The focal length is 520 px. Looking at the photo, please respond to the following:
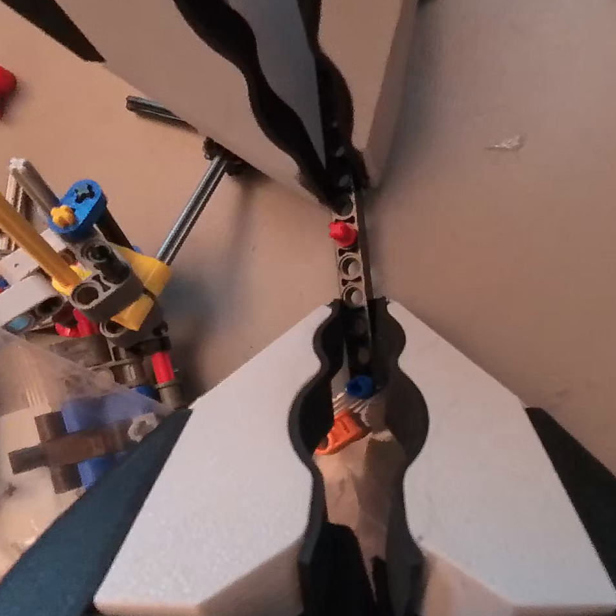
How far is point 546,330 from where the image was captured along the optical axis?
0.141 m

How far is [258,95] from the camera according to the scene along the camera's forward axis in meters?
0.116

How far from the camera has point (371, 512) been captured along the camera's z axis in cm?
14.9

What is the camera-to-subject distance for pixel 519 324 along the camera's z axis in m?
0.143

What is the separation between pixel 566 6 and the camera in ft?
0.473

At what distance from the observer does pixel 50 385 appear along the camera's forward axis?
0.176 metres

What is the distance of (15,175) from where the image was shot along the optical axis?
0.401 feet

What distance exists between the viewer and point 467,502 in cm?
7.1

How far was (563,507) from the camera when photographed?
0.227 feet
